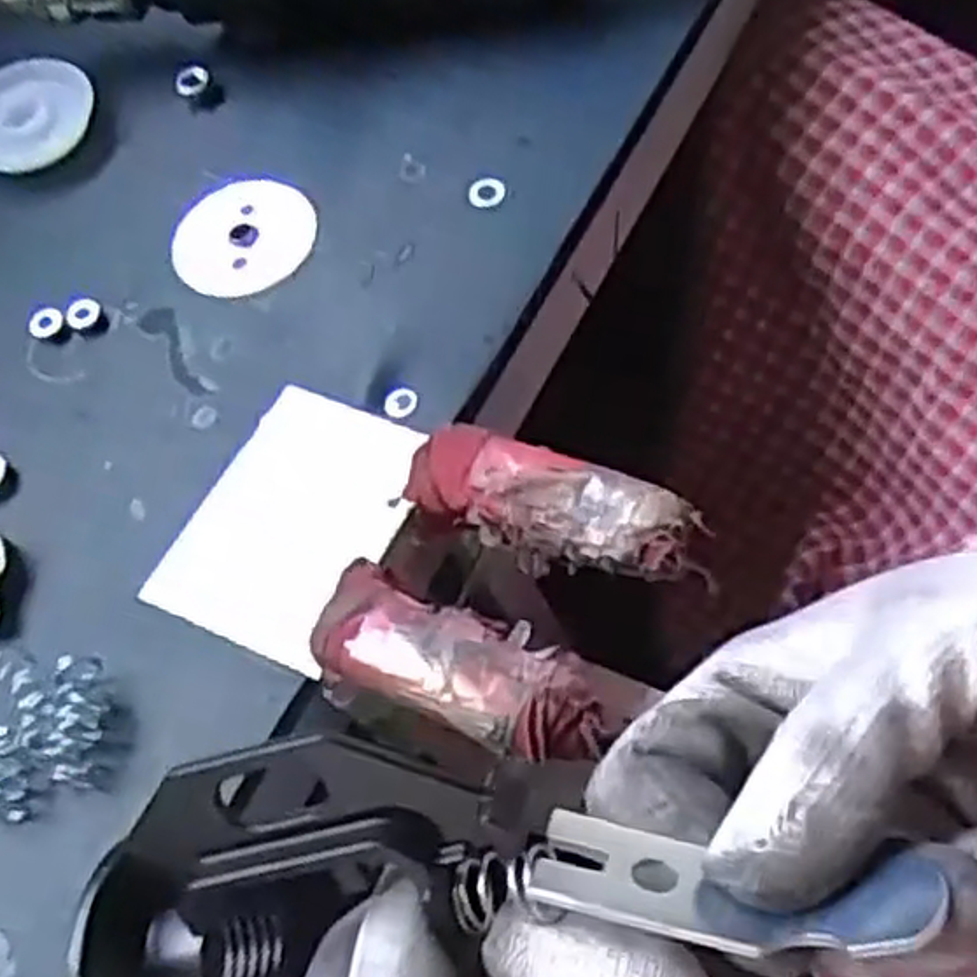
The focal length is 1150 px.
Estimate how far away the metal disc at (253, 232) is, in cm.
37.5
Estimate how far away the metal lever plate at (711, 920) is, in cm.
18.0
